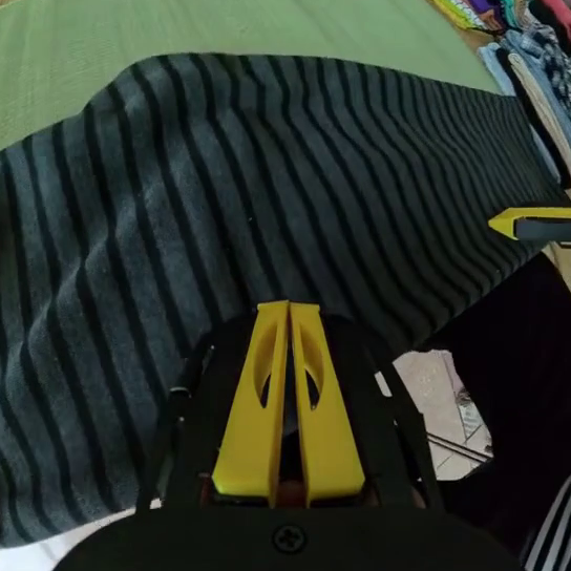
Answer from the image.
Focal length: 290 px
Find the dark gray striped pants. Give the pixel, then the depth in cm.

<203, 204>, 20 centimetres

